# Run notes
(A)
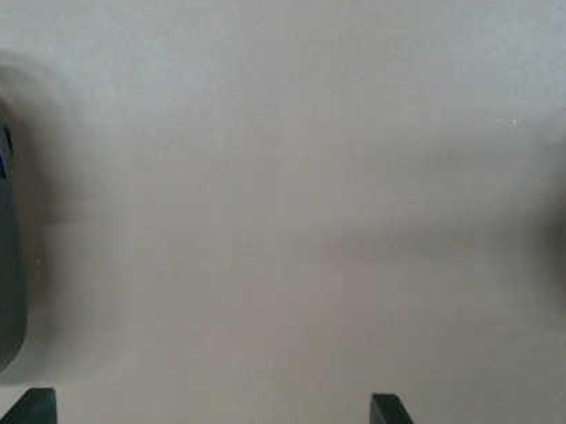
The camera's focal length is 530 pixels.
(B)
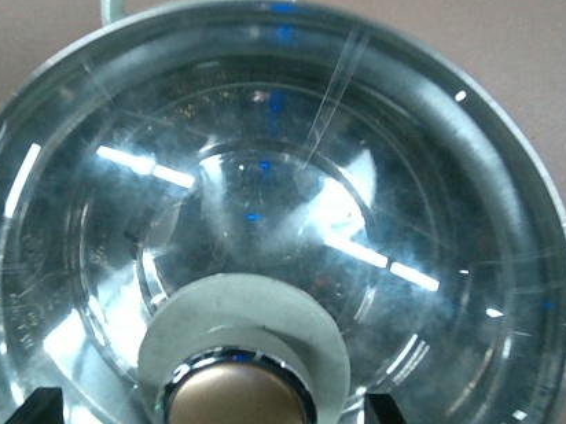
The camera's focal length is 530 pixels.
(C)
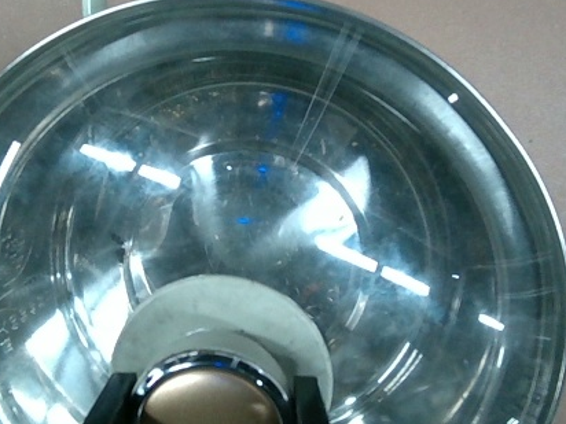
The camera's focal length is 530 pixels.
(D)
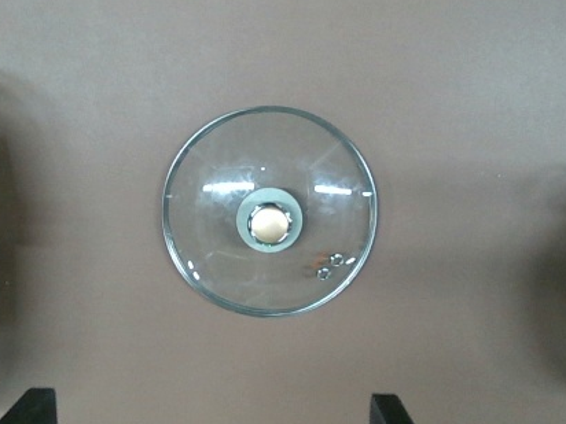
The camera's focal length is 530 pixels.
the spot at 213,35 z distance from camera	57cm
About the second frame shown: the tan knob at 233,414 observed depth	14cm
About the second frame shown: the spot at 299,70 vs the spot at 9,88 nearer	The spot at 299,70
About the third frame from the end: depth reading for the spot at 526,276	21cm
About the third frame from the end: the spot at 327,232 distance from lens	28cm
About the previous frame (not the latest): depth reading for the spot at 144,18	18cm
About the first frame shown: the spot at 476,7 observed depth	58cm
